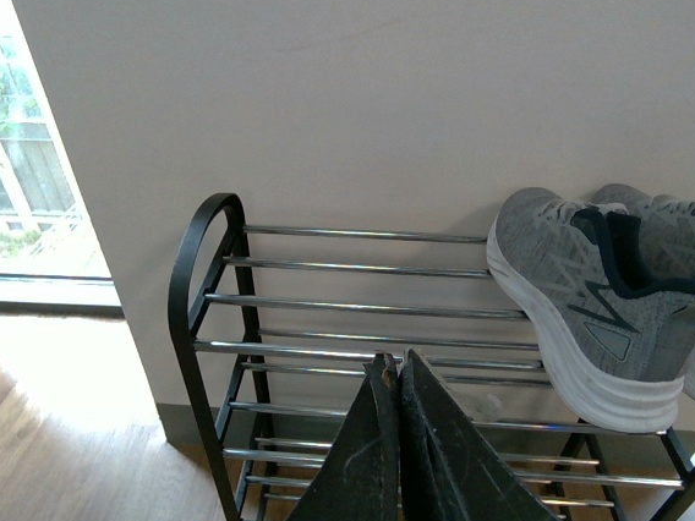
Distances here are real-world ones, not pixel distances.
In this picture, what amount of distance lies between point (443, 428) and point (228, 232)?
0.43 meters

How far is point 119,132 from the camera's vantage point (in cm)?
48.8

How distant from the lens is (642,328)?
0.27 metres

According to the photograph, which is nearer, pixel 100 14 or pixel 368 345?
pixel 100 14

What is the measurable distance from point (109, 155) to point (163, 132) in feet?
0.22

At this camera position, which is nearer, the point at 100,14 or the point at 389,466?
the point at 389,466

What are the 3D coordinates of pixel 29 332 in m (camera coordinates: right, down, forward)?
(-0.749, 0.169, 1.145)

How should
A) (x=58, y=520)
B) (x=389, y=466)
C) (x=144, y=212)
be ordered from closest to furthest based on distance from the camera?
(x=389, y=466)
(x=144, y=212)
(x=58, y=520)

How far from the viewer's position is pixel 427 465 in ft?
0.24

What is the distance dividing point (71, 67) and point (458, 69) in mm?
354

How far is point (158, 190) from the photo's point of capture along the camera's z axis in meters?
0.53

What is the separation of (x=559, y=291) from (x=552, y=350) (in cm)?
4.2

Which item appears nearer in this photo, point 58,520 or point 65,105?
point 65,105

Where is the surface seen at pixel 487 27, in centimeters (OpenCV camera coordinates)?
(11.9, -19.8, 41.2)

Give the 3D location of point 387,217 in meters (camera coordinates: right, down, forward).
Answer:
(0.043, -0.046, 0.524)

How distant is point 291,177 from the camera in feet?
1.66

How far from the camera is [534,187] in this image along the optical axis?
49.3 centimetres

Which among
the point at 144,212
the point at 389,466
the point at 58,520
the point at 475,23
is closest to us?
the point at 389,466

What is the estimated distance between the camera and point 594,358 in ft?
0.98

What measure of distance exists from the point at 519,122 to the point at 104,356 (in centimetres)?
100.0

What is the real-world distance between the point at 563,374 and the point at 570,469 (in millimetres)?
481

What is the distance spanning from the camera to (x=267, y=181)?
511 mm

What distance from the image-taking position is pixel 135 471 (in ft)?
2.74
